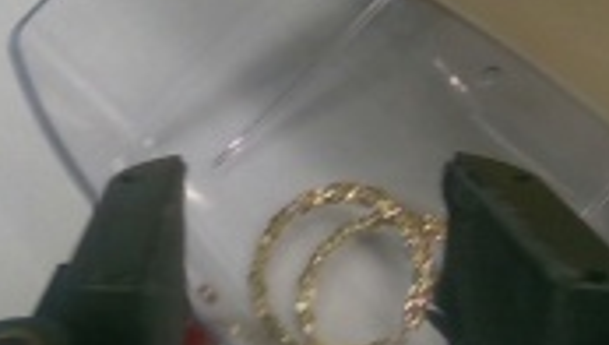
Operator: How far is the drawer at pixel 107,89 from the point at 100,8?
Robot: It's about 3.1 cm.
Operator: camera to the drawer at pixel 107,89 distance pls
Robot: The depth is 21.4 cm.
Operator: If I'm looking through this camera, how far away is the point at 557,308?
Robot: Approximately 7.4 cm.
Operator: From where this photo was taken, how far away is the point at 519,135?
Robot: The point at 519,135 sits about 20.1 cm away.
